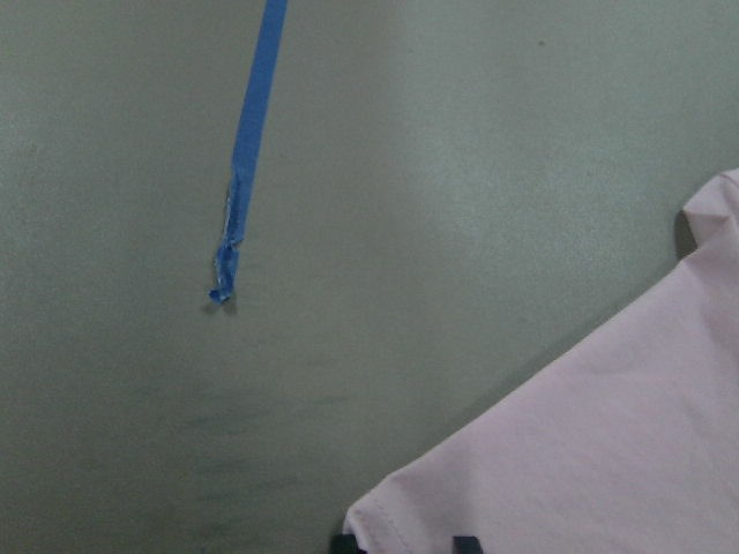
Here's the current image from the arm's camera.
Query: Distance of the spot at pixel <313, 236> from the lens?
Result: Along the camera's viewing axis, the spot at pixel <313, 236> is 0.196 m out.
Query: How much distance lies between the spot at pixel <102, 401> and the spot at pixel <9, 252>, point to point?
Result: Straight-line distance, the spot at pixel <102, 401> to the spot at pixel <9, 252>: 0.066 m.
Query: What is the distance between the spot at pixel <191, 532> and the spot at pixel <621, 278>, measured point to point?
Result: The real-world distance between the spot at pixel <191, 532> and the spot at pixel <621, 278> is approximately 0.167 m.
